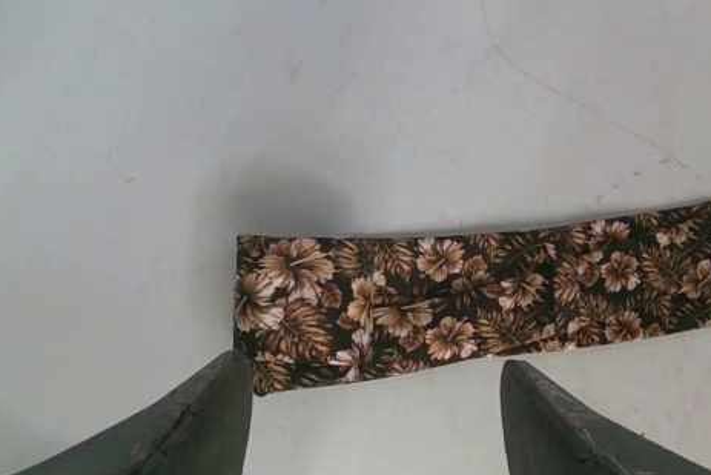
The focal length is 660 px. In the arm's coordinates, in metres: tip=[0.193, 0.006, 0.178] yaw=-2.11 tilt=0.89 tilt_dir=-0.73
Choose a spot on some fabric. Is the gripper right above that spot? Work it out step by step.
Fabric: at (364, 308)
Where the gripper would land: (307, 335)
Error right in the image ≈ 0.025 m
Error up in the image ≈ 0.010 m
Image right, in the arm's axes = (cos(yaw), sin(yaw)) = (cos(-2.11), sin(-2.11)) = (-0.513, -0.858)
Image up, in the arm's axes = (-sin(yaw), cos(yaw)) = (0.858, -0.513)
Move = error right * image right + error up * image up = 0.025 * (-0.513, -0.858) + 0.010 * (0.858, -0.513) = (-0.004, -0.027) m
Goal = tip + move = (0.193, 0.006) + (-0.004, -0.027) = (0.189, -0.021) m
Distance to move = sqrt((-0.004)^2 + (-0.027)^2) = 0.027 m
Lined up (within 0.02 m)? 0.027 >= 0.02, so no
